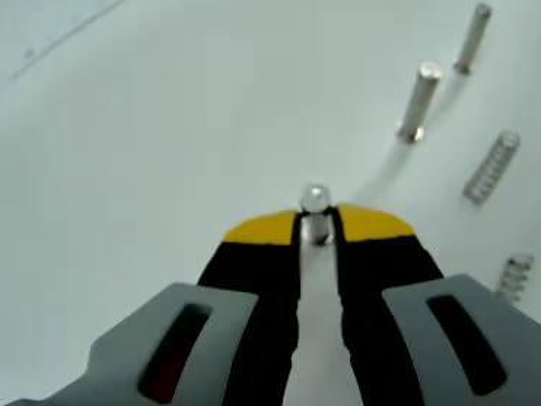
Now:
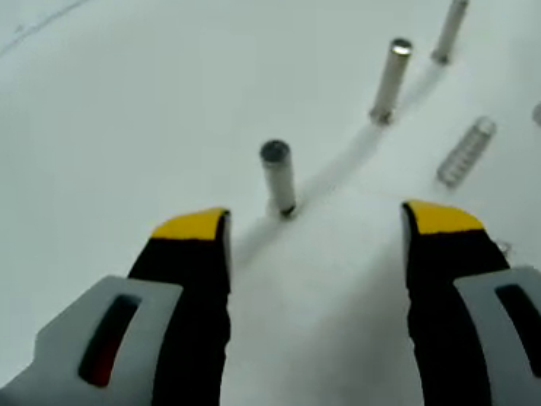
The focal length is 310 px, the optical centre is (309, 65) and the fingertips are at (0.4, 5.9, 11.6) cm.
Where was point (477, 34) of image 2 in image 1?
[495, 38]
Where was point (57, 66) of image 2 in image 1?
[71, 89]
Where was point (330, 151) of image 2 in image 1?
[361, 173]
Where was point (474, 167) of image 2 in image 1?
[500, 181]
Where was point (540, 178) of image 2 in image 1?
out of view
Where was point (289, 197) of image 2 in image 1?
[324, 226]
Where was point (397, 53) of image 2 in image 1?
[425, 77]
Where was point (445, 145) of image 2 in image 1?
[471, 160]
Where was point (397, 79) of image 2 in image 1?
[425, 102]
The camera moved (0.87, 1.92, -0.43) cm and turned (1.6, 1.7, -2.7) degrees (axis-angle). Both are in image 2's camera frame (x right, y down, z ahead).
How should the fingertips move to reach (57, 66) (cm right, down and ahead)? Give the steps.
Match in image 1: (71, 89)
Lens distortion: too large to triangulate
Depth ≈ 22.0 cm
Right of the camera ≈ -23.5 cm
Down from the camera ≈ 0.1 cm
Offset = (right, down, depth) − fingertips = (-23.5, 0.1, 22.0) − (0.4, 5.9, 11.6) = (-23.9, -5.8, 10.4) cm
Is that point where the fingertips would close? no
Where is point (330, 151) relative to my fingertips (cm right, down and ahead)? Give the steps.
Match in image 1: (361, 173)
Lens distortion: too large to triangulate
Depth ≈ 17.3 cm
Right of the camera = (x − centre x) × depth ÷ focal length = (330 − 309) × 17.3 ÷ 310 = 1.2 cm
Down from the camera = (y − centre y) × depth ÷ focal length = (151 − 65) × 17.3 ÷ 310 = 4.8 cm
Offset = (right, down, depth) − fingertips = (1.2, 4.8, 17.3) − (0.4, 5.9, 11.6) = (0.8, -1.1, 5.7) cm
Is that point where the fingertips would close? no
